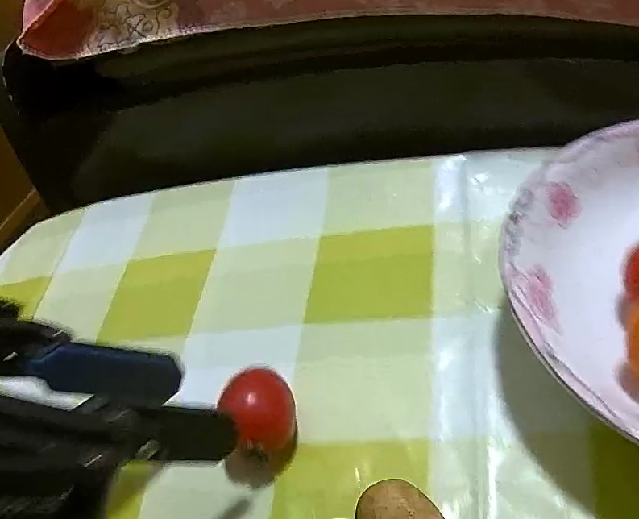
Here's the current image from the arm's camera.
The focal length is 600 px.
how much farther is point (459, 147) compared to point (541, 321)
Report lengths in mm. Leave out the unit.
=> 133
how much farther is point (299, 12) compared to point (259, 505)
Report lengths in mm. Leave out the unit.
=> 115
How far is point (255, 43) from me, looking through this camera? Report lengths in mm. Leave out the unit.
=> 333
How far is point (172, 212) from me, looking through this camera? Report lengths in mm. Leave out the unit.
=> 344
How much distance separates the camera from point (285, 26)? Report lengths in mm. Leave out the unit.
=> 322
